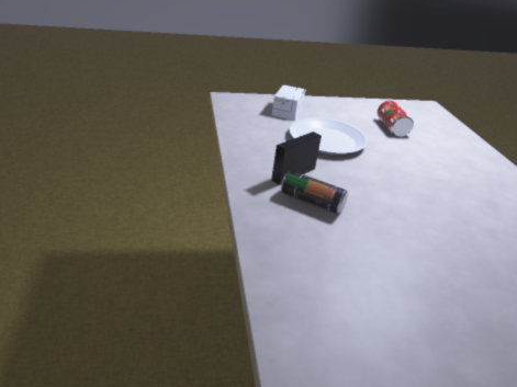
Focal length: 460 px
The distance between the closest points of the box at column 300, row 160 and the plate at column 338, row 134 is 5.5 centimetres.
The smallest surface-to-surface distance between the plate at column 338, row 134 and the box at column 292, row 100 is 3.3 centimetres.
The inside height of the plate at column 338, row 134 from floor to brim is 1.8 centimetres.
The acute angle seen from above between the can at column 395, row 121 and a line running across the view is 83 deg.
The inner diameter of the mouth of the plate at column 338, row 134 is 20.3 centimetres.
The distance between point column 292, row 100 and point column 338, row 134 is 16.4 centimetres.
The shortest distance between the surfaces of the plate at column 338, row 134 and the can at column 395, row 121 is 9.3 centimetres.
